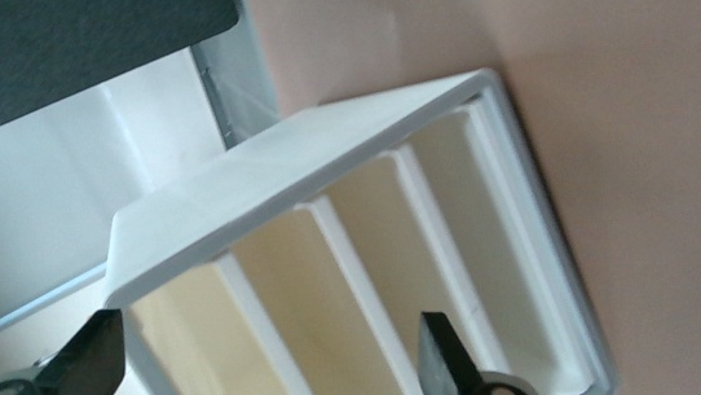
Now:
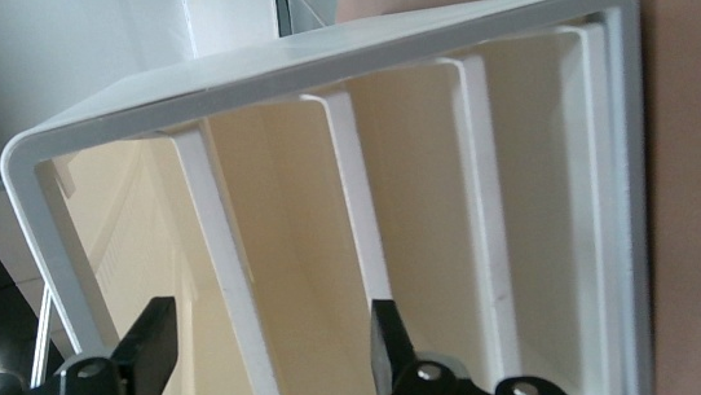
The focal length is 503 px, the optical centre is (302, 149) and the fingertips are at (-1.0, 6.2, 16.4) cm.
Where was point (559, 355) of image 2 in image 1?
[530, 342]
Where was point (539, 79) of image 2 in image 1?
[453, 142]
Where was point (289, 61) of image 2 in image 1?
[279, 184]
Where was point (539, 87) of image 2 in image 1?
[455, 148]
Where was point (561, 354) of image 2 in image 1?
[532, 340]
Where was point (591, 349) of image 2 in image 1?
[553, 330]
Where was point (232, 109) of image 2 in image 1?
[250, 231]
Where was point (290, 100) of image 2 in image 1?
[287, 213]
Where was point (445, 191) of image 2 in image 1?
[411, 241]
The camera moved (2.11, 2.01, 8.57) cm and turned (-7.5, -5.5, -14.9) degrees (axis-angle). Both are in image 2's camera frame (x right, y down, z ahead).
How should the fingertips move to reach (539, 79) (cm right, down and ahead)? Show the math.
In image 1: (453, 142)
Lens distortion: small
With the camera's turn undone = (453, 142) rotated by (7.5, 5.5, 14.9) degrees = (513, 122)
Parallax in y = 122 - 79 = 43 px
Pixels from centre = 122 - 149 = -27 px
Depth = (focal length * move down - pixels from centre * move ahead) / parallax = (503 * 2.01 - (-27) * 8.57) / 43 = (1011.03 - (-231.39)) / 43 = 1242.42 / 43 = 28.9 cm
Right of the camera = (x - centre x) * depth / focal length = (539 - 302) * 28.9 / 503 = 13.6 cm
Down from the camera = (y - centre y) * depth / focal length = (79 - 149) * 28.9 / 503 = -4.0 cm
From the fingertips = (right, down, depth) - fingertips = (13.6, -4.0, 28.9) - (-1.0, 6.2, 16.4) = (14.6, -10.2, 12.5) cm
Is that point where the fingertips would close? no
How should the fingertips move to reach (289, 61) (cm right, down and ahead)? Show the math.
In image 1: (279, 184)
Lens distortion: small
With the camera's turn undone = (279, 184) rotated by (7.5, 5.5, 14.9) degrees = (327, 118)
Parallax in y = 118 - 61 = 57 px
Pixels from centre = 118 - 149 = -31 px
Depth = (focal length * move down - pixels from centre * move ahead) / parallax = (503 * 2.01 - (-31) * 8.57) / 57 = (1011.03 - (-265.67)) / 57 = 1276.7 / 57 = 22.4 cm
Right of the camera = (x - centre x) * depth / focal length = (289 - 302) * 22.4 / 503 = -0.6 cm
Down from the camera = (y - centre y) * depth / focal length = (61 - 149) * 22.4 / 503 = -3.9 cm
From the fingertips = (right, down, depth) - fingertips = (-0.6, -3.9, 22.4) - (-1.0, 6.2, 16.4) = (0.4, -10.1, 6.0) cm
Is that point where the fingertips would close? no
